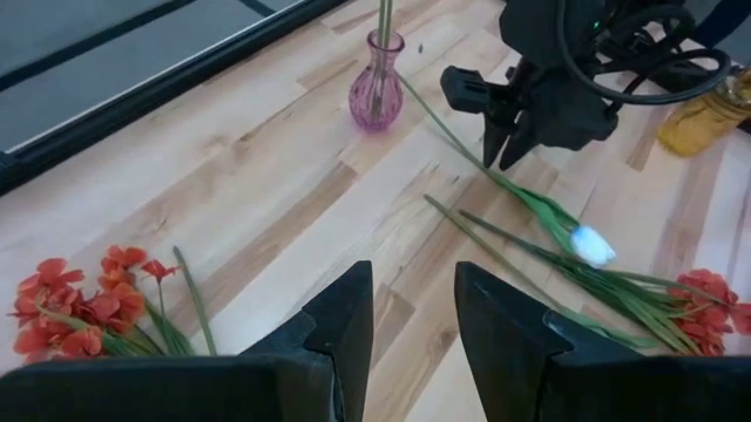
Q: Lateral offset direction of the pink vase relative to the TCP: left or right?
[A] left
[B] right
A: [A] left
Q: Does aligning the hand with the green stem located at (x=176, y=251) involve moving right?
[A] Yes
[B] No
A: [B] No
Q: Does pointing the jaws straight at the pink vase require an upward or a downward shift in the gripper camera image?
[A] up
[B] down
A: [A] up
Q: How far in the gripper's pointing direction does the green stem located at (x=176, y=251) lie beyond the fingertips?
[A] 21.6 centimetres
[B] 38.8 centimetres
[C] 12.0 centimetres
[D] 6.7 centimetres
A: [A] 21.6 centimetres
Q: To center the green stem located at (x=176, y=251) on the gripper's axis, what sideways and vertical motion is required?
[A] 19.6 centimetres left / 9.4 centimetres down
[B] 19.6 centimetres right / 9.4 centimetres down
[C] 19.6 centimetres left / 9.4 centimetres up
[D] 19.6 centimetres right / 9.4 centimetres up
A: [A] 19.6 centimetres left / 9.4 centimetres down
